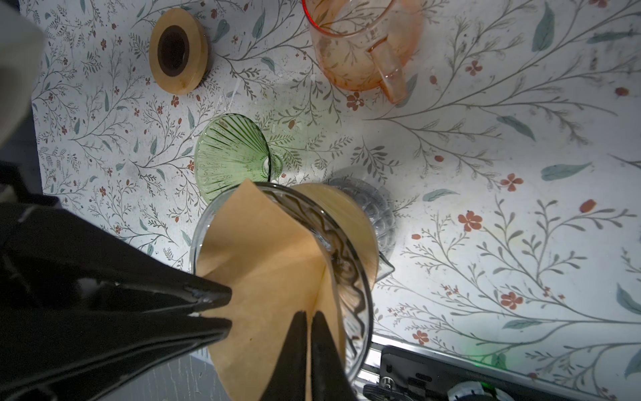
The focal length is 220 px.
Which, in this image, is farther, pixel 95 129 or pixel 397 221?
pixel 95 129

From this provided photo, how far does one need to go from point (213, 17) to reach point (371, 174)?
29.1 cm

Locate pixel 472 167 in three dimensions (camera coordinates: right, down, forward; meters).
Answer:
(0.156, -0.025, 0.214)

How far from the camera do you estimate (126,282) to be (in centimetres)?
9.0

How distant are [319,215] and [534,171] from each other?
21.7 centimetres

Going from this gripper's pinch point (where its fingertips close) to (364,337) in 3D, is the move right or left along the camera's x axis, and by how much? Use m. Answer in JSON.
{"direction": "right", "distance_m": 0.026}

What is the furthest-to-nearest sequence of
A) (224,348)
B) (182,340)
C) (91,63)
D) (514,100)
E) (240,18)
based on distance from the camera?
(91,63)
(240,18)
(514,100)
(224,348)
(182,340)

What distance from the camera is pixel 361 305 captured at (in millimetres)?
99

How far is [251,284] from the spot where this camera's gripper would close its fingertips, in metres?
0.05

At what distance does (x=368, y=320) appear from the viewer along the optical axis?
0.10 m

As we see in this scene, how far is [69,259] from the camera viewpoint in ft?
0.26

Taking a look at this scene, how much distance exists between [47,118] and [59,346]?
0.69 meters

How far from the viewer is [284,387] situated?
0.190 ft

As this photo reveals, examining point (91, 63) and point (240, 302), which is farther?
point (91, 63)

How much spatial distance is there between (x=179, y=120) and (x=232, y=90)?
106 mm

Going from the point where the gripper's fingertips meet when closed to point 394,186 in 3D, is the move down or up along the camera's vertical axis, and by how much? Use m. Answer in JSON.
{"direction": "up", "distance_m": 0.060}

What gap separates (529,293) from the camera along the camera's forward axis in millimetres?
207

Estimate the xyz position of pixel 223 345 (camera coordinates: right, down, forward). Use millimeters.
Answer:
(-46, 76, 122)

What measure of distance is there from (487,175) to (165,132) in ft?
1.43

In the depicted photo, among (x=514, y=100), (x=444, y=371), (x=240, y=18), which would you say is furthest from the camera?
(x=240, y=18)

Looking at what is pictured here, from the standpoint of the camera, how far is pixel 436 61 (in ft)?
0.71

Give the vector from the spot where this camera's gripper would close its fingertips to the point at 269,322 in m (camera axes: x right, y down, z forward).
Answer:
(-0.021, 0.017, 0.033)

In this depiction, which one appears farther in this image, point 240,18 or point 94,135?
point 94,135

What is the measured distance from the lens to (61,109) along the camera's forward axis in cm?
46.8

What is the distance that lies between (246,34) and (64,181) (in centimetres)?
52.8

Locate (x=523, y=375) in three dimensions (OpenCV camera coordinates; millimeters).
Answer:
(206, 161, 215)

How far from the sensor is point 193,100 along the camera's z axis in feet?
1.09
